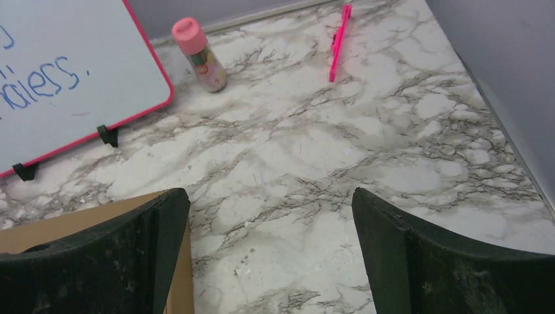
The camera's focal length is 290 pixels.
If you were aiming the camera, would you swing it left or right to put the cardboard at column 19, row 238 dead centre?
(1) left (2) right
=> 1
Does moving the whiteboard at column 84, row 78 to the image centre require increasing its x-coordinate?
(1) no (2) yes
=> 2
